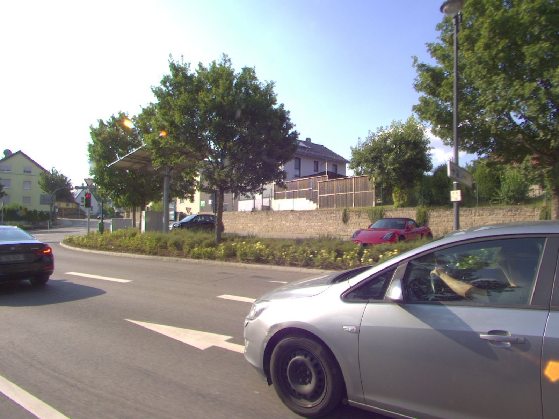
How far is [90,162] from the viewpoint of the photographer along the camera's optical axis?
2054cm

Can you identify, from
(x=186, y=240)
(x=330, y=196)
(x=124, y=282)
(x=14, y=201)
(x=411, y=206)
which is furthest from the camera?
(x=14, y=201)

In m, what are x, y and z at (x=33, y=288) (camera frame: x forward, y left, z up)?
(7.90, 5.40, -1.69)

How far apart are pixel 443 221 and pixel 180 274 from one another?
16.4 m

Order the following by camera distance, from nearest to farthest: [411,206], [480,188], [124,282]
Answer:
1. [124,282]
2. [480,188]
3. [411,206]

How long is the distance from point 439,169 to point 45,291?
21.5 metres

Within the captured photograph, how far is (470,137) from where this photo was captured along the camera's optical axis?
32.7ft

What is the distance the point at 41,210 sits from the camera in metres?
56.8

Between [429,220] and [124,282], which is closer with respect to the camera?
[124,282]

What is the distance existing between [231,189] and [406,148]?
44.0 feet

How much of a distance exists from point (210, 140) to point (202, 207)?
149 feet

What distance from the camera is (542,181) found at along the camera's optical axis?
8.72 meters

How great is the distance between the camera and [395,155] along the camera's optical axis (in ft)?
82.8

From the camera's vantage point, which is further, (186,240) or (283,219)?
(283,219)

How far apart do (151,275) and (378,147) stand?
17482 mm

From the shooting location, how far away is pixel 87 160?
20496 mm

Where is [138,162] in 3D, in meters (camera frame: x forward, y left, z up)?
(18.45, 7.29, 2.37)

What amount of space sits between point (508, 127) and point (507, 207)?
10.8 metres

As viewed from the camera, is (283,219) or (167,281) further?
(283,219)

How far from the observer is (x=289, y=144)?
49.3 feet

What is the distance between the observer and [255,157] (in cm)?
1253

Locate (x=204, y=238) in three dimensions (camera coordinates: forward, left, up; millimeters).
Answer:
(15168, 3219, -1218)

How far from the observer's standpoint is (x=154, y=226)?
19.2m
